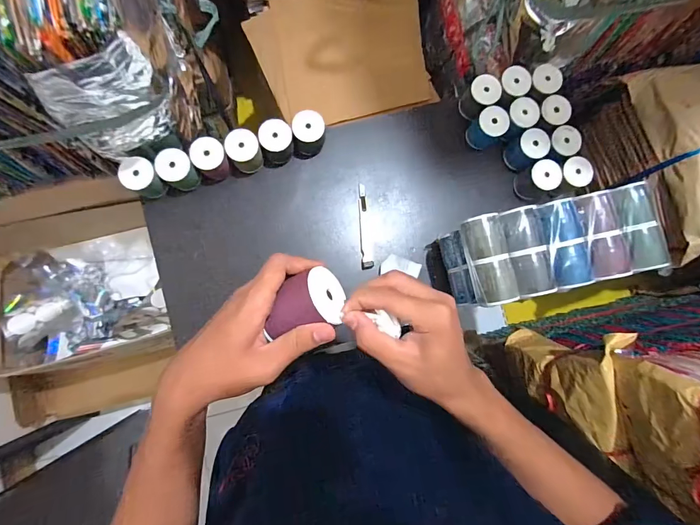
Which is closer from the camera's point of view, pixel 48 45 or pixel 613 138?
pixel 48 45

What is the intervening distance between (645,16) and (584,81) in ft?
0.49

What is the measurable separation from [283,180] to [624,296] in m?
1.46

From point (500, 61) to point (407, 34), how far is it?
22.0 cm

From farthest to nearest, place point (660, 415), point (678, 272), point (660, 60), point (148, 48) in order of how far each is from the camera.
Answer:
point (678, 272) > point (660, 60) > point (660, 415) > point (148, 48)

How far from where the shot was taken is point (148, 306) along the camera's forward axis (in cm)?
83.3

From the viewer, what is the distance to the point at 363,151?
686 mm

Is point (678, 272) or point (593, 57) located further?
point (678, 272)

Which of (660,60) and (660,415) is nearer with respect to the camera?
(660,415)

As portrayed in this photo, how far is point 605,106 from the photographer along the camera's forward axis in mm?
830

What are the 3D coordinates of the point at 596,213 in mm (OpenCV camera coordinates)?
(362, -72, 536)

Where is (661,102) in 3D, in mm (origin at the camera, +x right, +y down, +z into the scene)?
(631, -324, 736)

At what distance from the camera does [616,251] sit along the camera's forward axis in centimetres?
53.6

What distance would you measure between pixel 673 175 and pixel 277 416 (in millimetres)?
884

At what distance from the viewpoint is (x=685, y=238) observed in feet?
2.38

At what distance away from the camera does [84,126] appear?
52.3cm

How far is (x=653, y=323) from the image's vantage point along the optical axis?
96.4cm

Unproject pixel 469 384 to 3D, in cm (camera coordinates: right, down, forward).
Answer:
(10.5, 10.7, 32.0)

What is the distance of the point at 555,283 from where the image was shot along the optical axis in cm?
53.0

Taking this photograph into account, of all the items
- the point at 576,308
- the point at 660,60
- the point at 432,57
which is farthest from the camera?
the point at 576,308

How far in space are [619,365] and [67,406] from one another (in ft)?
4.68

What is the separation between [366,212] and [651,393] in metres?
0.56

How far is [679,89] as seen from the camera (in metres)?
0.72
